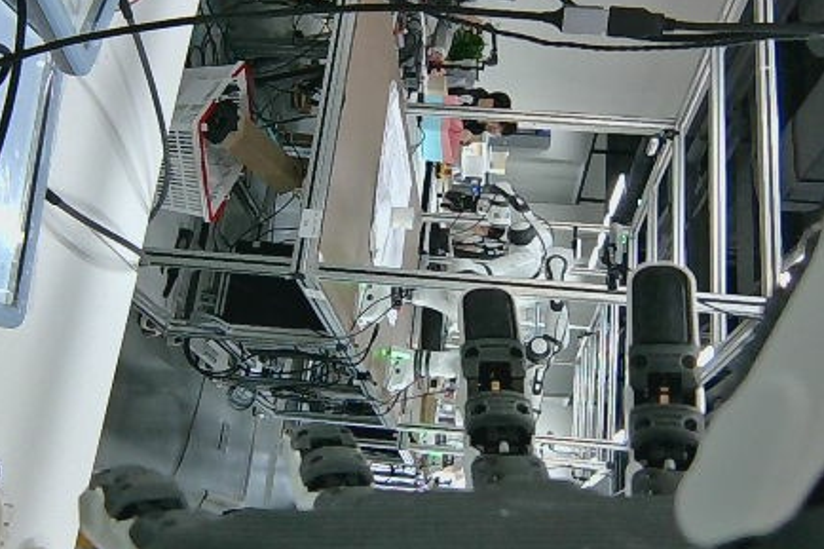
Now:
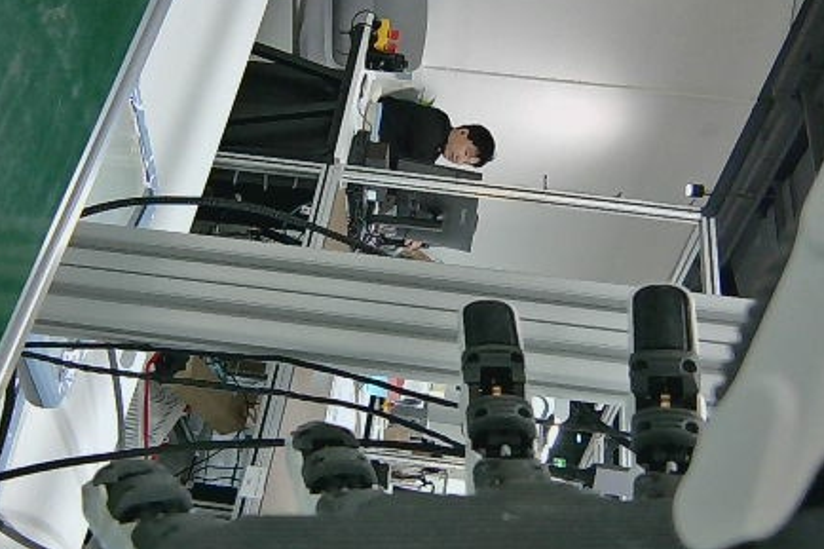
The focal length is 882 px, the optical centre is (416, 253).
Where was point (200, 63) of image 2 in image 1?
out of view
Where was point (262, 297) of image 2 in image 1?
out of view
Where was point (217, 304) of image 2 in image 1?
out of view
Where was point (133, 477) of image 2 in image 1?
on the gripper
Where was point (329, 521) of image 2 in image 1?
on the gripper
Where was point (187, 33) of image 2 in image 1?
out of view
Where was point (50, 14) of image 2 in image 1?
out of view
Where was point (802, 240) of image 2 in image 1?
on the gripper
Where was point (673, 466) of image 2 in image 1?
on the gripper
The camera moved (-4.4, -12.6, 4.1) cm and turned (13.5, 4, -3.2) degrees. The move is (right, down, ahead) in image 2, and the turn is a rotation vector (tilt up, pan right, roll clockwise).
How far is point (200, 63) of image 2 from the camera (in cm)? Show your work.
Match in image 1: out of view, so can't triangulate
Depth by eye ≈ 129.5 cm
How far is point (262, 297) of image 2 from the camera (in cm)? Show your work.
Match in image 1: out of view, so can't triangulate
Depth by eye ≈ 47.4 cm
